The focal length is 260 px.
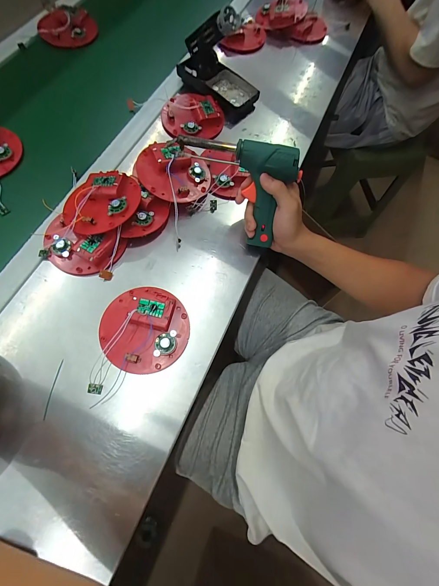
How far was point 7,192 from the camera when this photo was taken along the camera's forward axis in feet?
1.49

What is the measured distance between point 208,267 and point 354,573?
0.35m

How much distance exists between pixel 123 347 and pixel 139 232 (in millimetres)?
176

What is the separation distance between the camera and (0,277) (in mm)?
387

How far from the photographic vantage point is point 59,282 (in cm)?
39.4

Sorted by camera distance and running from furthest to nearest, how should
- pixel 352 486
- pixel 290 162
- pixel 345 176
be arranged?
pixel 345 176
pixel 290 162
pixel 352 486

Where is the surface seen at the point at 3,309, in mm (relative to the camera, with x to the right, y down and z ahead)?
(-311, 23, 379)

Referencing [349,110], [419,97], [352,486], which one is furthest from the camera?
[349,110]

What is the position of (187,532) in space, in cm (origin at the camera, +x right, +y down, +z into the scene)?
(-10.8, 81.1, 89.1)

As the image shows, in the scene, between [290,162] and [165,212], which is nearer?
[290,162]

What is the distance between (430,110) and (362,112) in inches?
7.56

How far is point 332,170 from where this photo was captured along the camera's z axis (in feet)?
4.75

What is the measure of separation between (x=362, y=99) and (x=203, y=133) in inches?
24.88

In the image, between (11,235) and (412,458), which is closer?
(412,458)

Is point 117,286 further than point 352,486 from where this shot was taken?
Yes

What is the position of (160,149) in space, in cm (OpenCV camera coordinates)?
(-9.7, -23.9, 43.7)

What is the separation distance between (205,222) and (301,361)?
0.28 meters

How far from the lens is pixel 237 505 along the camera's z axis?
0.44 meters

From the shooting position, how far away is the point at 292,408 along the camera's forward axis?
0.37 meters

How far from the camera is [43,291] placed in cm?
38.8

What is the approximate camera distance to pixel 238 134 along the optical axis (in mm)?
539

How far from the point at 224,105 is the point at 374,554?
65.4cm

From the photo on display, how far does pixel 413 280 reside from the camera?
411mm
